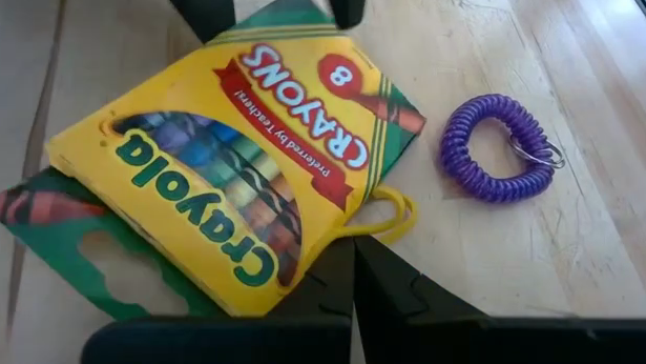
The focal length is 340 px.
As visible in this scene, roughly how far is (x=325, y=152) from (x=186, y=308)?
0.055 m

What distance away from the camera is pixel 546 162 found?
0.127 meters

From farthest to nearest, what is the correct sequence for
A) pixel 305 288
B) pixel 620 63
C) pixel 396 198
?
pixel 620 63, pixel 396 198, pixel 305 288

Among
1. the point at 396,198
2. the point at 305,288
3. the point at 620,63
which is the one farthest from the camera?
the point at 620,63

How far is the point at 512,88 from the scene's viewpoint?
0.483 ft

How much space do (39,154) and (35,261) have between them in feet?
0.091

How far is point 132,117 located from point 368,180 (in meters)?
0.066

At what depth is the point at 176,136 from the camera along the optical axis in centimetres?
8.7

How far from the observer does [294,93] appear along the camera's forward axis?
0.335ft

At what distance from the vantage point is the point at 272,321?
1.37 inches

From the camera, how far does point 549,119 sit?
0.483 ft

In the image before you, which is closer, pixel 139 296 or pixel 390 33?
pixel 139 296

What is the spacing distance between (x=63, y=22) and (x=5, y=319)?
82 millimetres

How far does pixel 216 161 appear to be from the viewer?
8.8 centimetres

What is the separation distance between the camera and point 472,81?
14.2cm

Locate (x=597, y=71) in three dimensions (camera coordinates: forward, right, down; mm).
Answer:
(172, 139, -56)

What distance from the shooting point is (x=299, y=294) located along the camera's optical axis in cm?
6.5

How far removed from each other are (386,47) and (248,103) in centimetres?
6.9

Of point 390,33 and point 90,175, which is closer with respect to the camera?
point 90,175

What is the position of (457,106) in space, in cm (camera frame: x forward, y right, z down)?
(13.4, 5.3, -3.0)

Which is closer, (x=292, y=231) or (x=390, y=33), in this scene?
(x=292, y=231)

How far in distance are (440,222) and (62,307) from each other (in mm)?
105

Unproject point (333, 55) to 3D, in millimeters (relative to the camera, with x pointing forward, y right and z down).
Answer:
(111, 3, -41)
